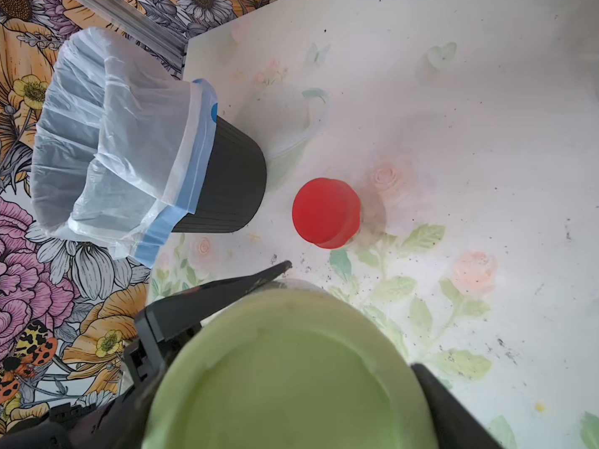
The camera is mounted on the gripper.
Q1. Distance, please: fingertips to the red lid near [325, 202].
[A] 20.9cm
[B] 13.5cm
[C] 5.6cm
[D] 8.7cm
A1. [A] 20.9cm

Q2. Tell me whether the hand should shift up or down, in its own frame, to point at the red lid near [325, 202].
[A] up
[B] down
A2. [B] down

